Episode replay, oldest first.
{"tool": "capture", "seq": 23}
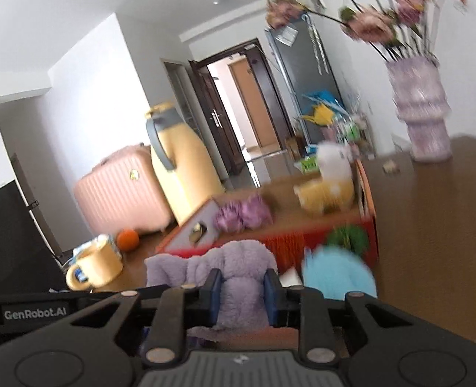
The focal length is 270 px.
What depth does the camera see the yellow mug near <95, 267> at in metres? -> 0.54
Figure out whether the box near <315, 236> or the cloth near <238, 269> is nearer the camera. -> cloth
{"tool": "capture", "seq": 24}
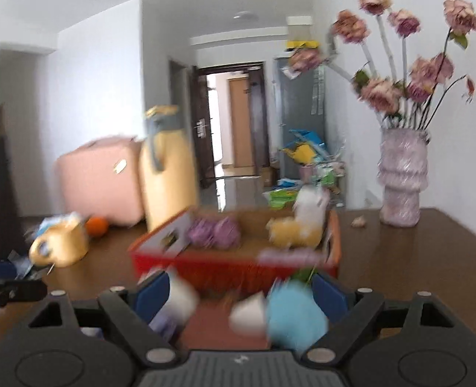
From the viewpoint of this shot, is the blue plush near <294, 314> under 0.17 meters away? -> nope
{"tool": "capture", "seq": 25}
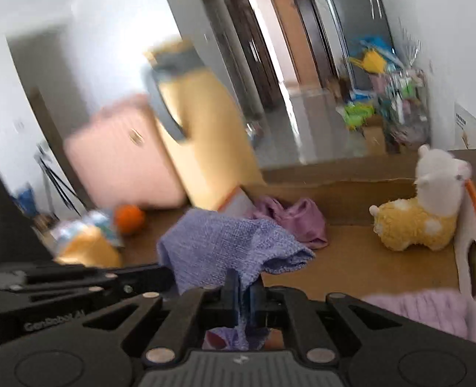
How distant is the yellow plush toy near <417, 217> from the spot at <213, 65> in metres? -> 3.15
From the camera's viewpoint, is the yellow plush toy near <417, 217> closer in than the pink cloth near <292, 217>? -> yep
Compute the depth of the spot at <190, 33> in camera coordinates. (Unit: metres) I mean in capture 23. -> 4.14
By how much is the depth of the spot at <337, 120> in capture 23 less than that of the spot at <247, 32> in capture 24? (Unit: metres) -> 1.86
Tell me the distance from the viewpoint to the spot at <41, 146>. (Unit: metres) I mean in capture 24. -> 3.10
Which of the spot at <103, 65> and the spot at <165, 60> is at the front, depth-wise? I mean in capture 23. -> spot at <103, 65>
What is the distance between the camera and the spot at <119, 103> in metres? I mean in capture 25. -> 0.57
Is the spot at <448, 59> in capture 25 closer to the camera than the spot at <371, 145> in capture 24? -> yep
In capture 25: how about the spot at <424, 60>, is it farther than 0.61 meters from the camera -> yep
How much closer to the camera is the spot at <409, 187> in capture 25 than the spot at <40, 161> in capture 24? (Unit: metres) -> 2.88
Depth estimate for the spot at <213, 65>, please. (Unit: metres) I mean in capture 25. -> 2.96
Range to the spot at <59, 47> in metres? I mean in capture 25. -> 2.80
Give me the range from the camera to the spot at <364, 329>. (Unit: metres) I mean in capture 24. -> 0.07
